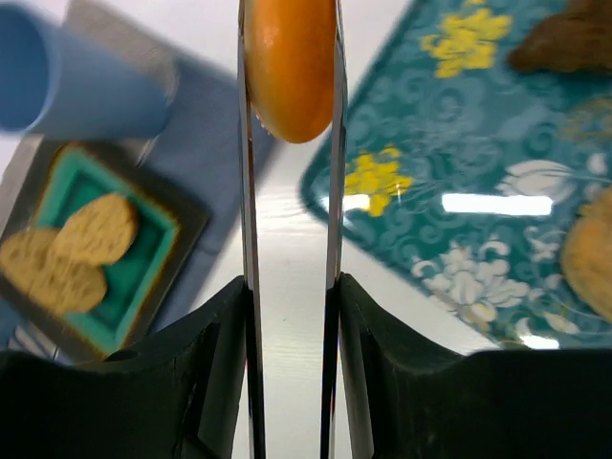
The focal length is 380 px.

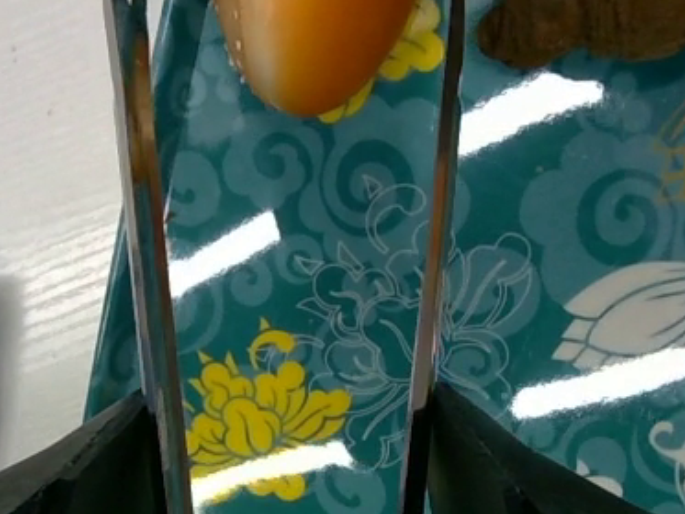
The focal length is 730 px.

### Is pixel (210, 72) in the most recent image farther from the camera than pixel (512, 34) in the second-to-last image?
No.

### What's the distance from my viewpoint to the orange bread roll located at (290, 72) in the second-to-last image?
~6.3 inches.

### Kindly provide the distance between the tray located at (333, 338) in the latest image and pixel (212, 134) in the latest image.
~2.7 inches.

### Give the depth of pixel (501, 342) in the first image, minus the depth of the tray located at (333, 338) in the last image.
2.4 inches.

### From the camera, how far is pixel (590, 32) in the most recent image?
~6.9 inches.

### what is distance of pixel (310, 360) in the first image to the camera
~12.8 inches.

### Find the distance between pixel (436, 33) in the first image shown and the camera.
~11.1 inches.

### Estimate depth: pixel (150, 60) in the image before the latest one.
~13.7 inches.

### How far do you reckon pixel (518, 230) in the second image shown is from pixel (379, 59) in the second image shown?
~2.5 inches.

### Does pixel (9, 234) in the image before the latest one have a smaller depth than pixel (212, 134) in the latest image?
No.

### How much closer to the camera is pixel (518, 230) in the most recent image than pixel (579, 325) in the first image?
2.1 inches.

